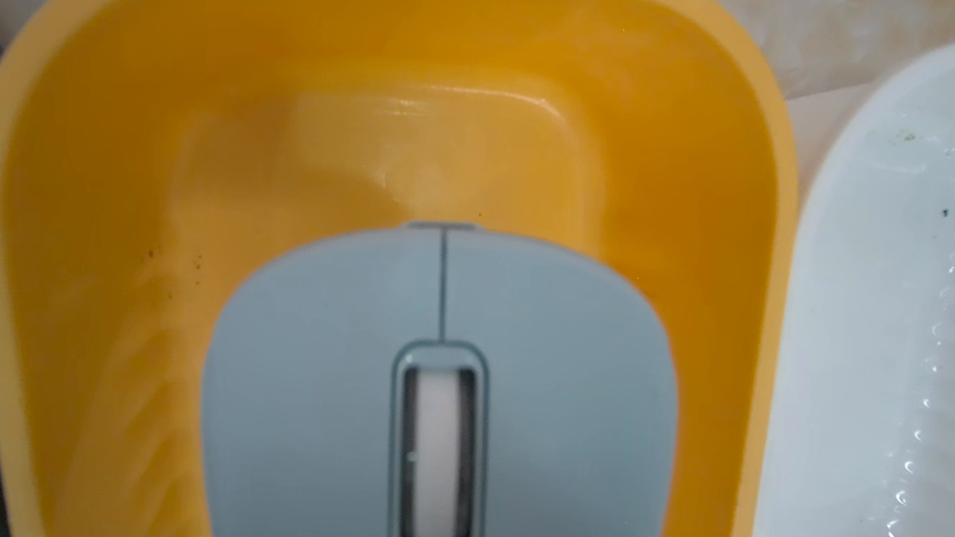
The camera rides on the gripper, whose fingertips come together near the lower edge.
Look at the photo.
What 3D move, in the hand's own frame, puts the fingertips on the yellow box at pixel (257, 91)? left: 2.0 in, then up: 2.5 in, then forward: 3.1 in
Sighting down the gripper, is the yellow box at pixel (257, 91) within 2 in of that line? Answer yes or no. no
